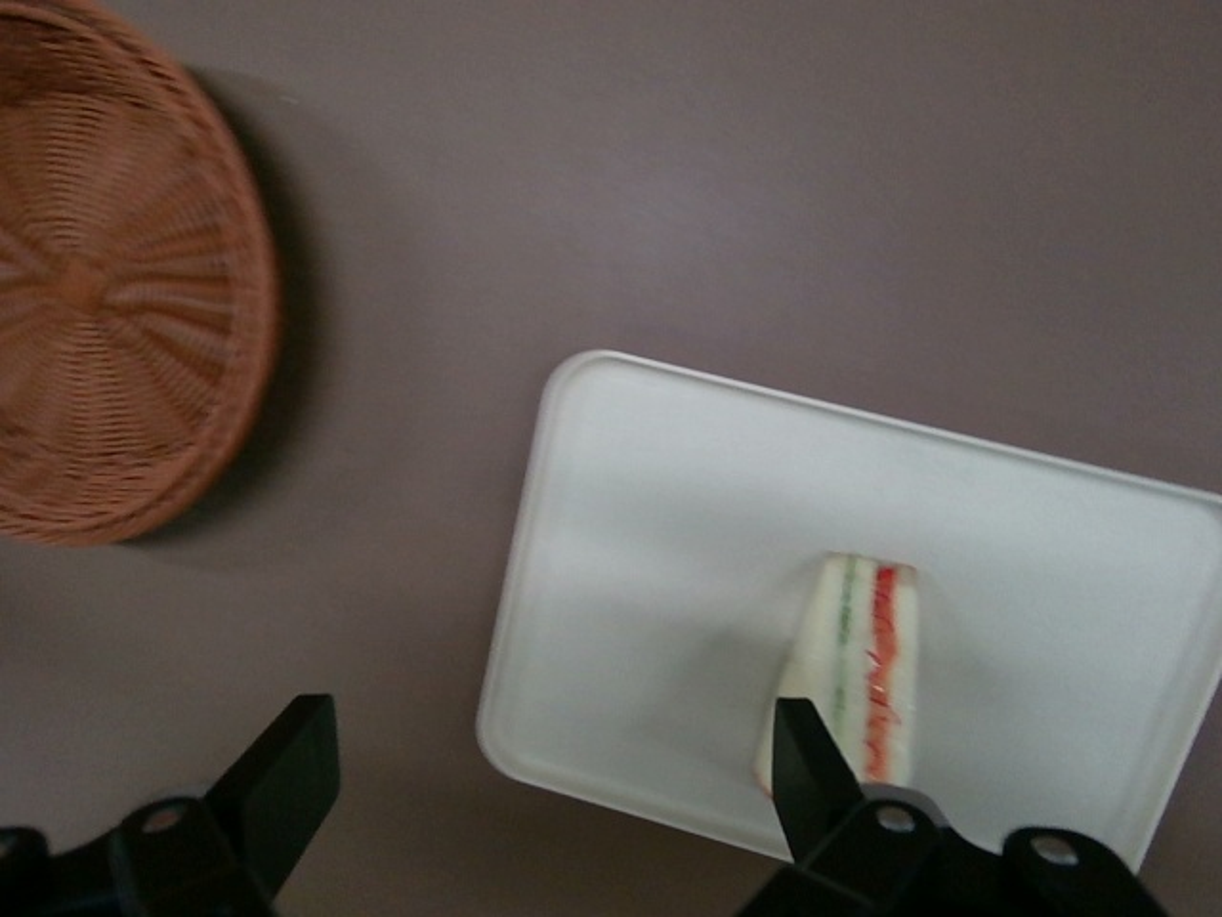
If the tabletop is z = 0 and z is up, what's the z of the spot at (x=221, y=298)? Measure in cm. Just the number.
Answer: 1.7
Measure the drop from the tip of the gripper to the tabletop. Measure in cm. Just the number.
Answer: 25.9
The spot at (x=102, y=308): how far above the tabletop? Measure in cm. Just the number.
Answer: 1.5
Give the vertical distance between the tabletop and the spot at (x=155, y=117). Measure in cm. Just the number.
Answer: 1.9
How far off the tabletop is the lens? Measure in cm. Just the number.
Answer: 40.8
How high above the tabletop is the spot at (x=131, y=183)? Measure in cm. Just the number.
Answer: 1.5
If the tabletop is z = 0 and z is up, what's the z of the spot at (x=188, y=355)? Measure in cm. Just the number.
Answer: 1.6
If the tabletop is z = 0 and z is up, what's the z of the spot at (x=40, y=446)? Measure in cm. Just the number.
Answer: 1.6
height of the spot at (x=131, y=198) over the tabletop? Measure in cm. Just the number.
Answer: 1.5
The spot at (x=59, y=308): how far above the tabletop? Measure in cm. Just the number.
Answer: 1.5
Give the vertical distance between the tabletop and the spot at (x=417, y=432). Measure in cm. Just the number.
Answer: 0.0
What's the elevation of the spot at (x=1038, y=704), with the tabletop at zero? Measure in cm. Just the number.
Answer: 0.0
